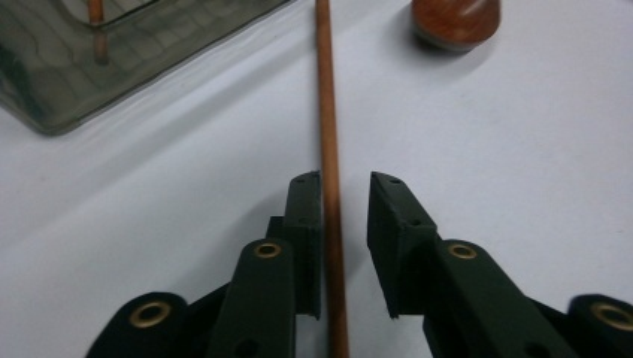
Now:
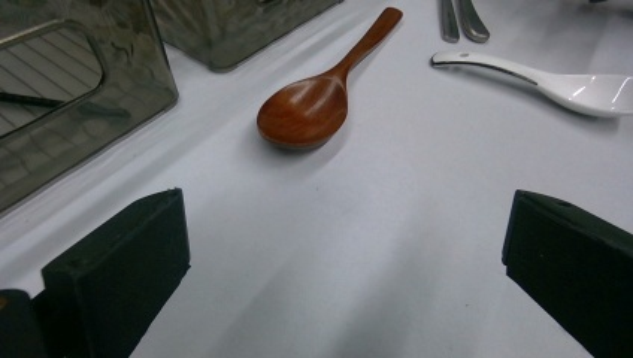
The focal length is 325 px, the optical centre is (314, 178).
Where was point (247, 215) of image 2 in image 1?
[393, 111]
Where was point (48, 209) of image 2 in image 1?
[201, 78]
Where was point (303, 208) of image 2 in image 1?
[450, 112]
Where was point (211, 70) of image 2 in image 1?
out of view
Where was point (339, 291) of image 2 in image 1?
[488, 195]
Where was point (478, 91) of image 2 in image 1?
out of view
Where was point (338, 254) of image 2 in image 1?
[486, 161]
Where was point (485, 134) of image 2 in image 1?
out of view
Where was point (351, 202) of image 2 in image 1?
[499, 113]
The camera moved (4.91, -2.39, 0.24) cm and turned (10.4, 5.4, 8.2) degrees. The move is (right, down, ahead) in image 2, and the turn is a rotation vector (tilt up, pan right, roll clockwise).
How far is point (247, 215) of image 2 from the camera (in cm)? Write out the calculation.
Same point in image 1: (393, 111)
Lens distortion: small
With the camera's turn undone = (393, 111) rotated by (-10.4, -5.4, -8.2) degrees = (354, 163)
Disparity in x = 354 − 247 = 107 px
Pixels from centre = 354 − 314 = 40 px
Depth = (focal length × move right − pixels from centre × move ahead) ÷ disparity = (325 × 4.91 − 40 × 0.24) ÷ 107 = (1595.75 − 9.6) ÷ 107 = 1586.15 ÷ 107 = 14.8 cm
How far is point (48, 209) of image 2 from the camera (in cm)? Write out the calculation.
Same point in image 1: (201, 78)
Lens distortion: small
With the camera's turn undone = (201, 78) rotated by (-10.4, -5.4, -8.2) degrees = (161, 156)
Disparity in x = 161 − 48 = 113 px
Pixels from centre = 161 − 314 = -153 px
Depth = (focal length × move right − pixels from centre × move ahead) ÷ disparity = (325 × 4.91 − (-153) × 0.24) ÷ 113 = (1595.75 − (-36.72)) ÷ 113 = 1632.47 ÷ 113 = 14.4 cm
